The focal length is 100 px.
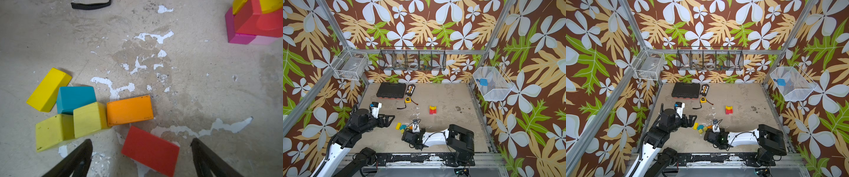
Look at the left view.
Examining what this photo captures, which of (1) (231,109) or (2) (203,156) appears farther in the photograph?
(1) (231,109)

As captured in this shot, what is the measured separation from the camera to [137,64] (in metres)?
0.16

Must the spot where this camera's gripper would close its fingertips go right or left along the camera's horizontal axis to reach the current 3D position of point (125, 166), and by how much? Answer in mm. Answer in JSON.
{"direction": "left", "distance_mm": 18}

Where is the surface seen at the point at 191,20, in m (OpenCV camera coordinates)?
(0.092, -0.117, 0.183)

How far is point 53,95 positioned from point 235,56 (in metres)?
0.28

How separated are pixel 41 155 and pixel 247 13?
32.8 cm

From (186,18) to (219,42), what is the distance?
0.07 m

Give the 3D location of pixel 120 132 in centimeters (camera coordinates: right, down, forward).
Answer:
(-2.7, 5.5, 13.1)

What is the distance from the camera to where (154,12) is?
195 mm

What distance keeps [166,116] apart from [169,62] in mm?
80

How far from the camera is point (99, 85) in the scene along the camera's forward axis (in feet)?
0.51

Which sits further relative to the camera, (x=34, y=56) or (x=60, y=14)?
(x=60, y=14)

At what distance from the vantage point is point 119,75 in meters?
0.16

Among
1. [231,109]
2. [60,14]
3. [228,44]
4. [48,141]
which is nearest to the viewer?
[48,141]

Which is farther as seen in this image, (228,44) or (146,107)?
(228,44)

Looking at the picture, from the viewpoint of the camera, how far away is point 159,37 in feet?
0.57

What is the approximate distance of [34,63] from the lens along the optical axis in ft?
0.57

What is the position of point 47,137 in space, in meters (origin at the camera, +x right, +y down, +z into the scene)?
(-0.101, 0.050, 0.107)

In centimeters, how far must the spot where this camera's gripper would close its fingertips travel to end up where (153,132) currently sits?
3.9

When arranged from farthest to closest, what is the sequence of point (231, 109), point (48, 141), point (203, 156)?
point (231, 109) > point (48, 141) > point (203, 156)

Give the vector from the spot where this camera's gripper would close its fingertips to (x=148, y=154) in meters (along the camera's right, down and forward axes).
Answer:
(0.009, 0.017, 0.014)

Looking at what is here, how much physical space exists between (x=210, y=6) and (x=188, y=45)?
9.8 centimetres

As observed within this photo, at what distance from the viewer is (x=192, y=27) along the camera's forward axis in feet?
0.58

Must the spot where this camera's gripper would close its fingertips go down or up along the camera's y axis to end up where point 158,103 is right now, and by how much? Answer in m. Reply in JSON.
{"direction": "up", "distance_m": 0.030}

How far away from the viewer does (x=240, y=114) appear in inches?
5.09

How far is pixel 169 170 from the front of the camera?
103 millimetres

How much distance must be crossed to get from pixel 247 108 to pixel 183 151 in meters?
0.10
